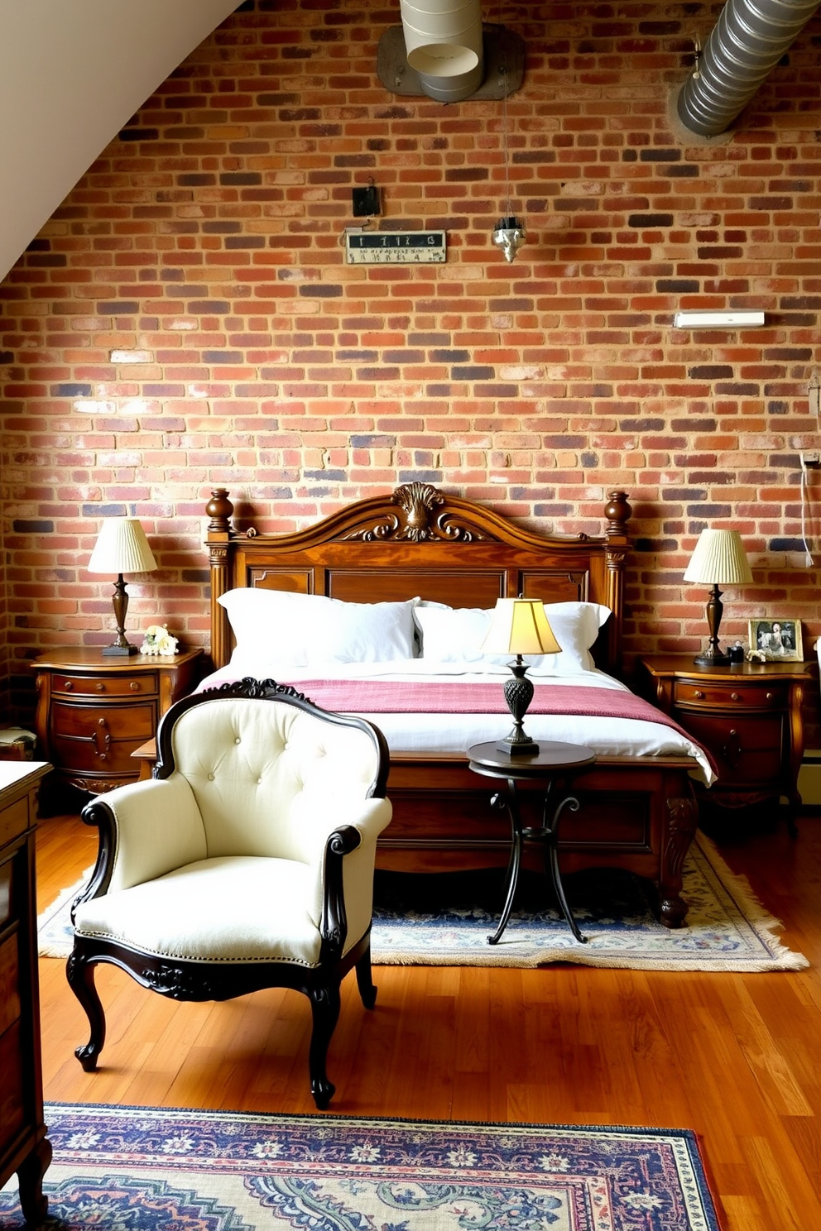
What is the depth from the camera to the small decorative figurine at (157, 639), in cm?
517.6
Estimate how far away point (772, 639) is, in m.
5.152
